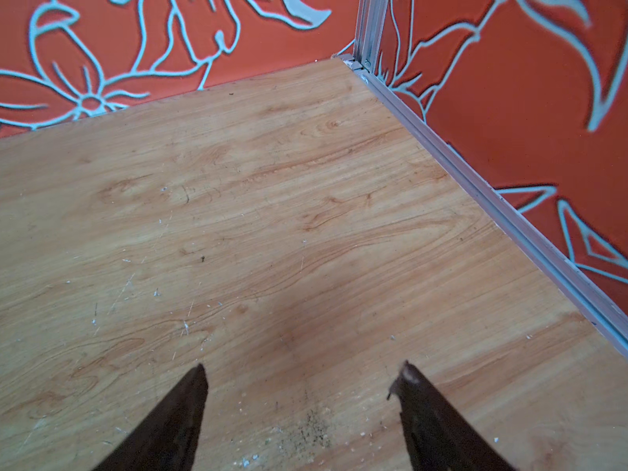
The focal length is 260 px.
### Tell me how far it is between the surface at (244,333) and the surface at (234,114). (in meters)
About 0.284 m apart.

### If you stretched a string from the surface at (168,155) straight to the surface at (406,185), how long would it be (meters)?
About 0.290 m, straight-line.

### From where this photo was taken, how far away is the surface at (88,82) (meters)?
Its depth is about 0.355 m.

### How much more remote from the camera is the surface at (234,114) than the surface at (371,185) (meters)?
Looks like 0.064 m.

### Give me the range from the camera to the surface at (244,333). (in meters)
Looks like 0.214 m.

### Who's farther from the camera here, the surface at (406,185) or the surface at (447,332)?
Probably the surface at (406,185).

### distance from camera to the surface at (168,155) (meters)?
About 0.319 m.

